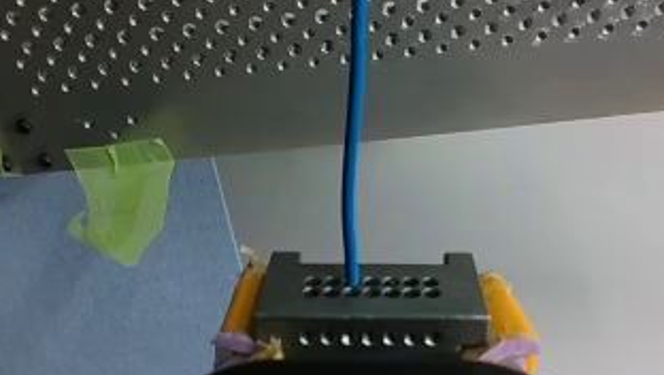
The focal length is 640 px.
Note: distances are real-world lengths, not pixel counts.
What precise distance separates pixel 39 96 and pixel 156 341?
28.6 cm

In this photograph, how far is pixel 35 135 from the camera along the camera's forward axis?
1.476 feet

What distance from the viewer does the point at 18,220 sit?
0.561m

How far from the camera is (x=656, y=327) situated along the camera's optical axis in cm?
74.7

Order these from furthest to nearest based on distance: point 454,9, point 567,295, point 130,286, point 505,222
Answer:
point 567,295 > point 505,222 > point 130,286 > point 454,9

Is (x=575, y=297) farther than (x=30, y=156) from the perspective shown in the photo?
Yes

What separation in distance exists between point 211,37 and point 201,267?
261 millimetres

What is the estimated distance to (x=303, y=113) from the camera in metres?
0.433

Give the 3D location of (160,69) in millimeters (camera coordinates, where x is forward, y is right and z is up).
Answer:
(412, -108, 74)

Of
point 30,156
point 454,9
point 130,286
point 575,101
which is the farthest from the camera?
point 130,286

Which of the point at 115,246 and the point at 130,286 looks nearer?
the point at 115,246

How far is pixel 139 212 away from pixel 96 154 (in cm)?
4.9

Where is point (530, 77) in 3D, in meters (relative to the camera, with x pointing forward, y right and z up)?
(0.410, 0.129, 0.071)

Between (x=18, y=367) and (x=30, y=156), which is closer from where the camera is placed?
(x=30, y=156)

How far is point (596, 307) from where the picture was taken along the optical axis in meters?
0.734

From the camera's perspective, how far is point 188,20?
1.273ft

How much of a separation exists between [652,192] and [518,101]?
298mm

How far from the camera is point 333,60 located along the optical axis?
40.4 cm

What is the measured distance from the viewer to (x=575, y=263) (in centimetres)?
69.5

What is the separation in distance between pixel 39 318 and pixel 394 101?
39.9 cm

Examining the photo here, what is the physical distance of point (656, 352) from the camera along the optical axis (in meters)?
0.761

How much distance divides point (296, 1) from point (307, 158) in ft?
0.892

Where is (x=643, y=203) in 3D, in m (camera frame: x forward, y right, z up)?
(0.643, 0.319, -0.016)
